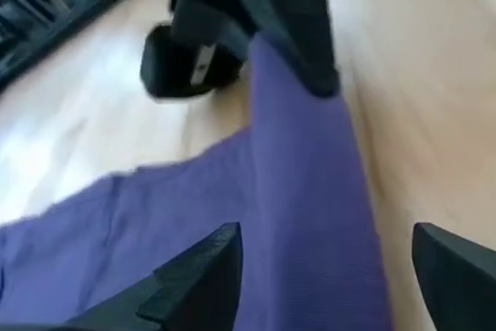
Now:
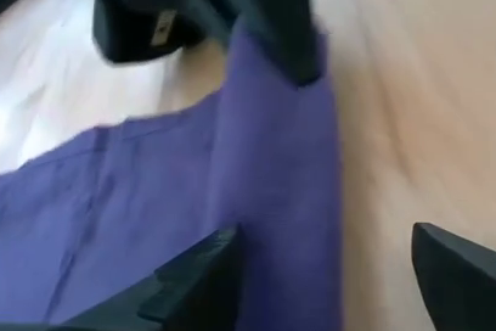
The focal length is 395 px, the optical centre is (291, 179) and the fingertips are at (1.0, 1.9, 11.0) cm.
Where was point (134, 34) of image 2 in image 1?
[177, 69]
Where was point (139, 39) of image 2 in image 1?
[181, 75]
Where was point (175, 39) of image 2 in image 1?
[210, 79]
